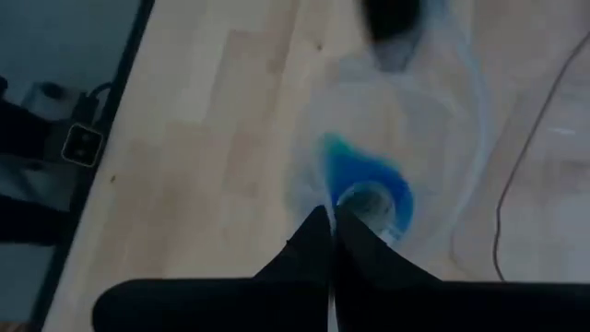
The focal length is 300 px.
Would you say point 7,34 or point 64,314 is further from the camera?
point 7,34

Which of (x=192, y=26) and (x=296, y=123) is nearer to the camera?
(x=296, y=123)

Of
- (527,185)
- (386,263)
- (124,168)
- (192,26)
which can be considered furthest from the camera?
(192,26)

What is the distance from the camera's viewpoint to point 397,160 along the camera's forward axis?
0.335 m

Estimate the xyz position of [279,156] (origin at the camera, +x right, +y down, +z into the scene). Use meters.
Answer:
(-0.021, -0.013, 0.349)

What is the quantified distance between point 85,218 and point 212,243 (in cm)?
16.3

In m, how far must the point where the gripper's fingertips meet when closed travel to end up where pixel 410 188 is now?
0.245

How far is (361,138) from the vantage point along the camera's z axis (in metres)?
0.344

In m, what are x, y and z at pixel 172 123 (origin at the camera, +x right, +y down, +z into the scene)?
(-0.156, -0.055, 0.372)

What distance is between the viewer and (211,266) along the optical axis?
0.328 m

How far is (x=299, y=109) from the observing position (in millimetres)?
360

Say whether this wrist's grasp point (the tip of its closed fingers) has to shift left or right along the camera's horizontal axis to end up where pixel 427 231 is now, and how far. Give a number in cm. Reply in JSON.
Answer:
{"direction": "right", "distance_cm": 12.6}

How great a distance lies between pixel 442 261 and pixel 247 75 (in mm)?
309

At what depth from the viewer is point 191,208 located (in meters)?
0.345

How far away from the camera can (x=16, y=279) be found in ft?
1.140

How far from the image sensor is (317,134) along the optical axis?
0.351 metres

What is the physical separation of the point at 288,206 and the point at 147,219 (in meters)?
0.165

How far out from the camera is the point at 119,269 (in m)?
0.337

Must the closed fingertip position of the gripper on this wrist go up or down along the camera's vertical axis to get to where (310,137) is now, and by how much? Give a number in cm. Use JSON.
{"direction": "up", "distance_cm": 5.3}

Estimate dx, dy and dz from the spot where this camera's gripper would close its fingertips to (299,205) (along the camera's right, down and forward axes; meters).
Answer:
(-0.009, 0.024, 0.225)

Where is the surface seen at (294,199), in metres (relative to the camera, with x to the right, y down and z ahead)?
(-0.004, 0.036, 0.336)

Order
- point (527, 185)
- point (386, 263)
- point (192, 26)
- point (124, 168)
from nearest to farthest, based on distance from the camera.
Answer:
point (386, 263)
point (527, 185)
point (124, 168)
point (192, 26)

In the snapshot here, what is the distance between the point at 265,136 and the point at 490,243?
0.881 feet

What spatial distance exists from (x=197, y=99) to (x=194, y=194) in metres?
0.120

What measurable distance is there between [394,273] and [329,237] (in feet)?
0.074

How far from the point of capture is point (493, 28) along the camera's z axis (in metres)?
0.359

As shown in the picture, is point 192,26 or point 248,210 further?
point 192,26
